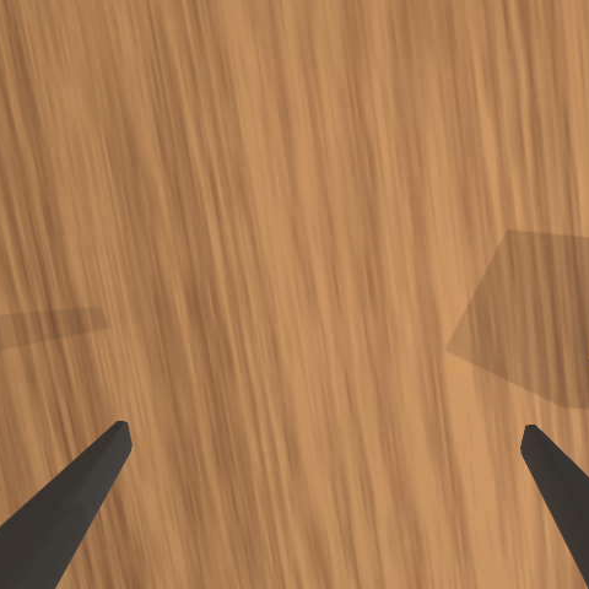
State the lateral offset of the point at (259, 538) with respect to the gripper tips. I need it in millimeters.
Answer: 45 mm to the left to line up with the point at (259, 538).
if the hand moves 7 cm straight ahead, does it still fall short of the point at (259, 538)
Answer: Yes.
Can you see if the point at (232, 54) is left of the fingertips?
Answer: Yes.
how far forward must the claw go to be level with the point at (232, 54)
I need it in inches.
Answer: Approximately 6.7 in.
